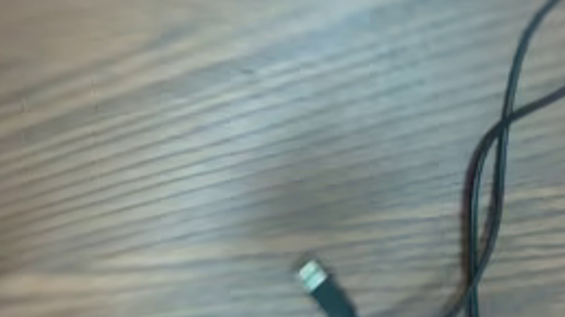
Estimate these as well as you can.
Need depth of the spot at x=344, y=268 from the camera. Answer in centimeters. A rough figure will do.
around 39 centimeters
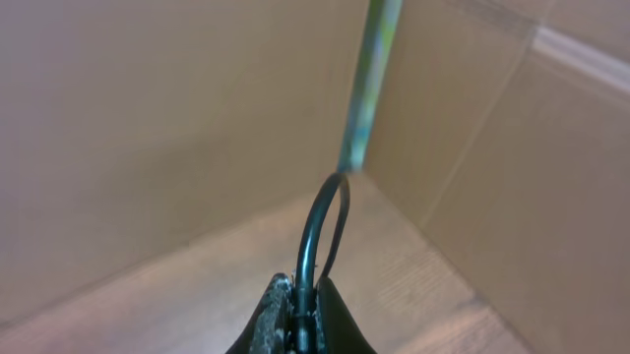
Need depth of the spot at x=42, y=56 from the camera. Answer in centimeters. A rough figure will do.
around 32 centimeters
